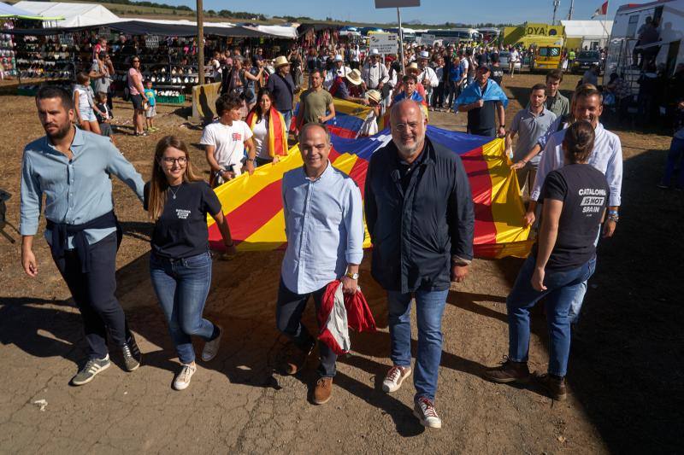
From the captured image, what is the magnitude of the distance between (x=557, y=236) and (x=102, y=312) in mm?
3043

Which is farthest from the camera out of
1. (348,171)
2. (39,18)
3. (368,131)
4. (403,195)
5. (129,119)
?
(39,18)

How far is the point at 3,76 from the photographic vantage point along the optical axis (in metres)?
23.4

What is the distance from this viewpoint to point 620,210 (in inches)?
306

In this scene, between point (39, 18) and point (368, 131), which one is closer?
point (368, 131)

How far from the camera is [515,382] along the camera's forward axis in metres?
3.67

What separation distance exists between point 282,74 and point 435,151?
818 centimetres

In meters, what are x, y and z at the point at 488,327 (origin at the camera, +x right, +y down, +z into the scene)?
(1.30, 0.89, 4.47)

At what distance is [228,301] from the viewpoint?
4.89 meters

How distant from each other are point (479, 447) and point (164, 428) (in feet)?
6.58

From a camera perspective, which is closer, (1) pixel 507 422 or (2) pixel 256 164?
(1) pixel 507 422

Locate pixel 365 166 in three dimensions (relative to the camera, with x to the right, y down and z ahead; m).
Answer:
(0.27, -0.69, 5.68)

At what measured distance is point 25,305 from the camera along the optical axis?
4.78m

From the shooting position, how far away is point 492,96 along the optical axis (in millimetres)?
7094

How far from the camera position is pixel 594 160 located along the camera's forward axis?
387 cm

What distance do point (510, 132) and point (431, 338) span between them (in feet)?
11.2

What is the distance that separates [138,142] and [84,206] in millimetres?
9398

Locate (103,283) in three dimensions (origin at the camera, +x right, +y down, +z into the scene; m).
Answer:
(-1.61, 0.38, 3.40)

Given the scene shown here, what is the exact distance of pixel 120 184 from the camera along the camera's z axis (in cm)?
846

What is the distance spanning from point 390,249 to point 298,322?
869 mm

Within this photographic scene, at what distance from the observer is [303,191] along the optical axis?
3.14m

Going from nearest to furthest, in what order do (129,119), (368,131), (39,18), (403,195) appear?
(403,195) < (368,131) < (129,119) < (39,18)
